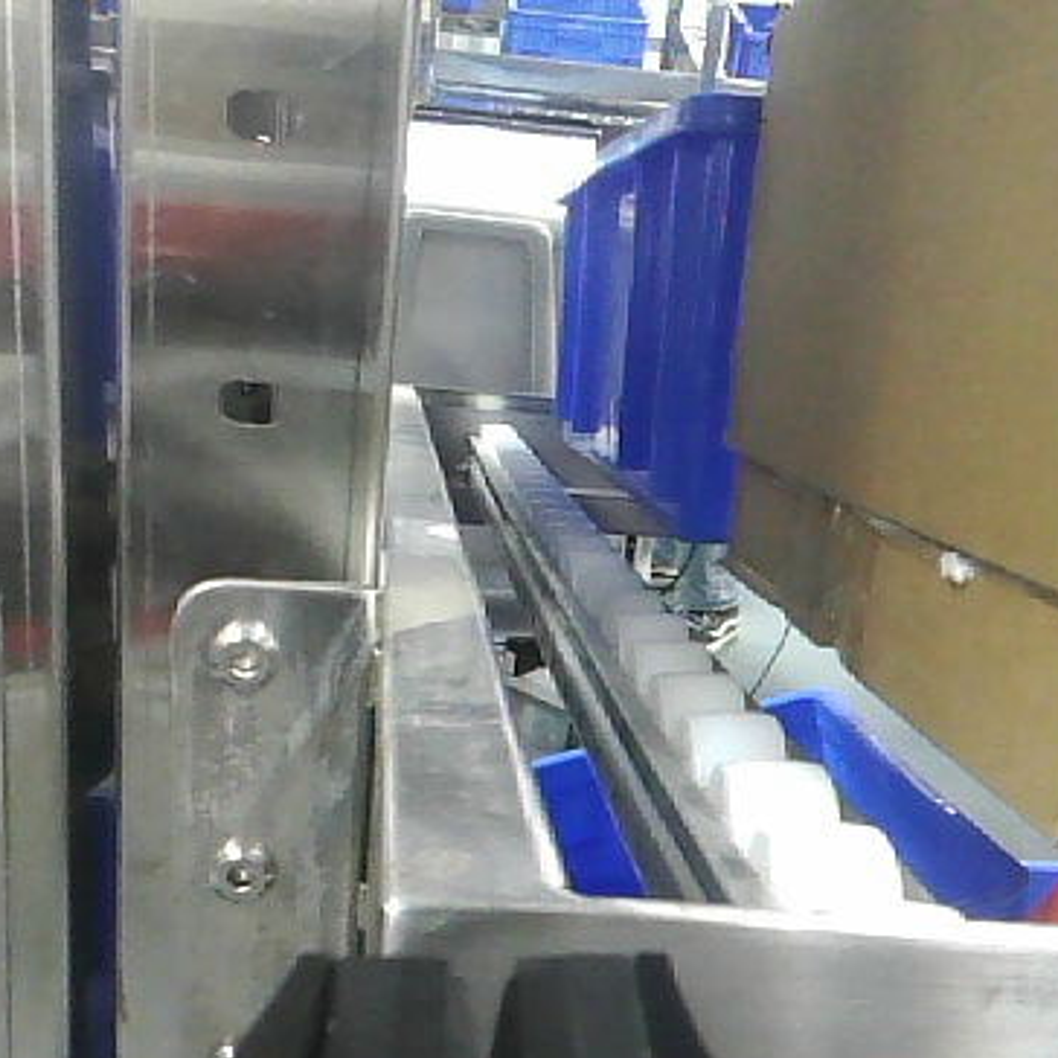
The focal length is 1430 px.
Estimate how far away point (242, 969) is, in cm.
30.3
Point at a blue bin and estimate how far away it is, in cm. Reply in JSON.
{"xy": [658, 219], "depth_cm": 65.8}
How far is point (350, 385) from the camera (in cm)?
26.7
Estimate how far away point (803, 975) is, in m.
0.16
